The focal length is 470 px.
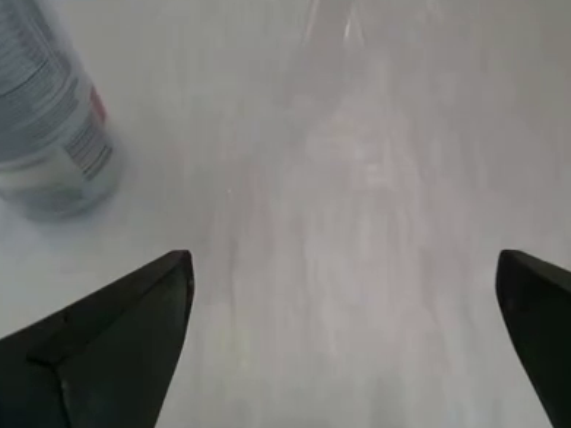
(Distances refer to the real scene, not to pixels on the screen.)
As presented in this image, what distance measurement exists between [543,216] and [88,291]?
201mm

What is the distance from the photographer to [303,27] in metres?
0.27

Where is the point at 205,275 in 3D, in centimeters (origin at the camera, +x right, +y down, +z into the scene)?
(-3.3, 2.5, 20.1)

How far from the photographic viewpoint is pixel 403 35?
263 mm

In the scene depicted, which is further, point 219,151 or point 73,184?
point 219,151

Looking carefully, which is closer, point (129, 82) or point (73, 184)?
point (73, 184)

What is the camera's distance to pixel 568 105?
0.24 m

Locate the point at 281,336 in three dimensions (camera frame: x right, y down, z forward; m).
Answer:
(-0.002, 0.048, 0.189)

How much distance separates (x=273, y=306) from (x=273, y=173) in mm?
63

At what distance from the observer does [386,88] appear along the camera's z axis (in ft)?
0.80

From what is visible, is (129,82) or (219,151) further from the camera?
(129,82)

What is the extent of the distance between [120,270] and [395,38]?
18.9 cm

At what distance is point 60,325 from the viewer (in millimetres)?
71

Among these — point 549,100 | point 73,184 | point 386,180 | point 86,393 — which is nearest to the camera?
point 86,393

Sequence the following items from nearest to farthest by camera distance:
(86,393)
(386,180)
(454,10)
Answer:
1. (86,393)
2. (386,180)
3. (454,10)

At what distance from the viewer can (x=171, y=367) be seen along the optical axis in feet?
0.31

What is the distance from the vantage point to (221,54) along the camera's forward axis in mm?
257

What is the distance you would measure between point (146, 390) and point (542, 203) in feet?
0.64

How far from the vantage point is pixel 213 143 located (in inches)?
9.07

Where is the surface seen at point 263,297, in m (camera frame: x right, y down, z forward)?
(-0.009, 0.034, 0.196)

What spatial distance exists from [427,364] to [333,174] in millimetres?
92

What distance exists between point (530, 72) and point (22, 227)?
266mm

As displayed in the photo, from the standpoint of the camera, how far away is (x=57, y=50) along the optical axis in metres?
0.16
